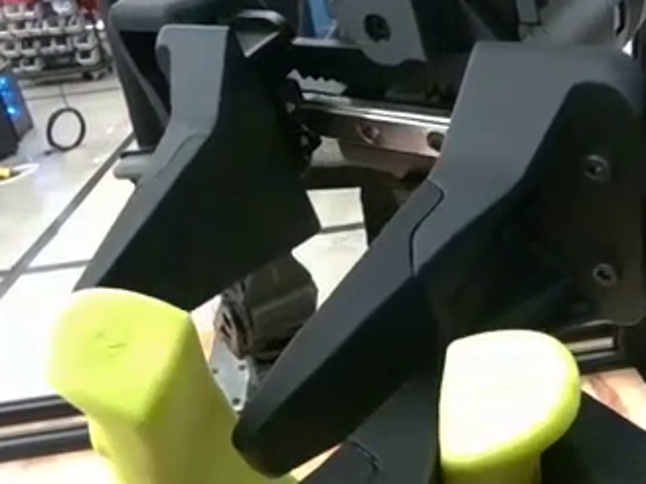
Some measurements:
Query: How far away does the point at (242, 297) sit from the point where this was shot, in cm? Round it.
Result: about 56 centimeters
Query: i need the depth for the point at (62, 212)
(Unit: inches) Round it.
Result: about 140 inches
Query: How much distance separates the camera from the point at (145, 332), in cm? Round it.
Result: about 8 centimeters
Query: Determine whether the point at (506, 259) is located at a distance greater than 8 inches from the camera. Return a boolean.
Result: false
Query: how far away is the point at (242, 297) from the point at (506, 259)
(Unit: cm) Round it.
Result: about 46 centimeters
